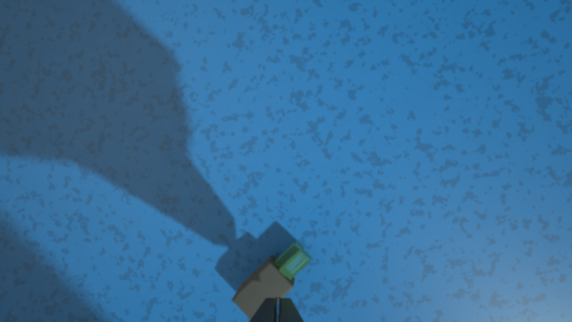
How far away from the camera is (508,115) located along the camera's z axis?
16.1 cm

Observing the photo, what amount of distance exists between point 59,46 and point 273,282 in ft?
0.583

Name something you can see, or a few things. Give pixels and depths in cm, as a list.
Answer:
- plug [271, 279]: 16.2 cm

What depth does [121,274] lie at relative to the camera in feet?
0.604

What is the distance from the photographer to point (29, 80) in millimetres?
186

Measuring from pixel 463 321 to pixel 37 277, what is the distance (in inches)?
9.43

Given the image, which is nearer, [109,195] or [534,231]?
[534,231]

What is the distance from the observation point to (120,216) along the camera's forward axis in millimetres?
183

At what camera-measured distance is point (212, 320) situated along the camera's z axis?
0.589ft

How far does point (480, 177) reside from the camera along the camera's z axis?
0.163 metres

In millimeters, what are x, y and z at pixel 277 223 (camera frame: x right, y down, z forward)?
(-5, 34, 174)

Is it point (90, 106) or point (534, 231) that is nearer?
point (534, 231)

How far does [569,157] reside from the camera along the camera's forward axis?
0.159 metres

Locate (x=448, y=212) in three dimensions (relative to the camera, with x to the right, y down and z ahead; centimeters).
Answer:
(8.3, 2.6, 16.5)

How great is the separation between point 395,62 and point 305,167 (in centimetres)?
7.1

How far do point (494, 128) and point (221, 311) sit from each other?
6.83 inches

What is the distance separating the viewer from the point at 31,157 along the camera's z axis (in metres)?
0.187
